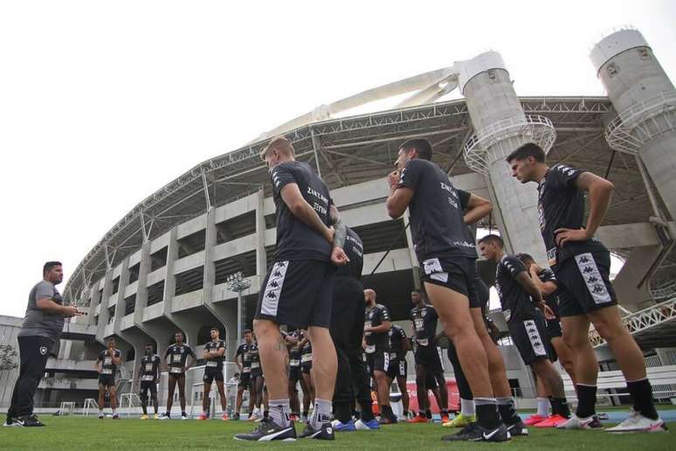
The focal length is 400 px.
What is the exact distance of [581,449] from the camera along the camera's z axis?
74.6 inches

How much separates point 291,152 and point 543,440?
265 cm

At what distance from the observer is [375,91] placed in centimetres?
3666

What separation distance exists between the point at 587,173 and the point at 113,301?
138 feet

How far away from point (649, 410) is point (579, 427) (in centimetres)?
72

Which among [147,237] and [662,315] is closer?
[662,315]

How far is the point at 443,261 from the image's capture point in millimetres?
2670

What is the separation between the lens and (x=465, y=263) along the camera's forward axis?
2.73 meters

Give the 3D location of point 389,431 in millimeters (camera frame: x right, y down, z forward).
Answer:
(438, 1762, 3412)

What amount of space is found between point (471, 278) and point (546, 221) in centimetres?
105

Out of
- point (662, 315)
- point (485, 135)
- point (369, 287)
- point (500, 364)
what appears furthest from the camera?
point (369, 287)

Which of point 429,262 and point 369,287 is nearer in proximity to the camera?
point 429,262

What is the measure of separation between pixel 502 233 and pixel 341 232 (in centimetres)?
2469

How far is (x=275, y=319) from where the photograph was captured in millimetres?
2570

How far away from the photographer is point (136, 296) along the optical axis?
1308 inches

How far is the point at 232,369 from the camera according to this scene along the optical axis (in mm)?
23625

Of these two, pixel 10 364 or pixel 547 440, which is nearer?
pixel 547 440

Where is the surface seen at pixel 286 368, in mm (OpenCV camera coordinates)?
(-341, 938, 2615)

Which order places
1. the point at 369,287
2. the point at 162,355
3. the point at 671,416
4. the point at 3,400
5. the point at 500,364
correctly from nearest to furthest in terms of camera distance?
the point at 500,364 < the point at 671,416 < the point at 369,287 < the point at 162,355 < the point at 3,400

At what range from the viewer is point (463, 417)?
371 cm

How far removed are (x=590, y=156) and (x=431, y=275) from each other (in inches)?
1404

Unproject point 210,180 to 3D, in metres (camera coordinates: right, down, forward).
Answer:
(-10.06, -3.56, 31.52)

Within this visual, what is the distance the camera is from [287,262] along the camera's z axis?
8.96 ft
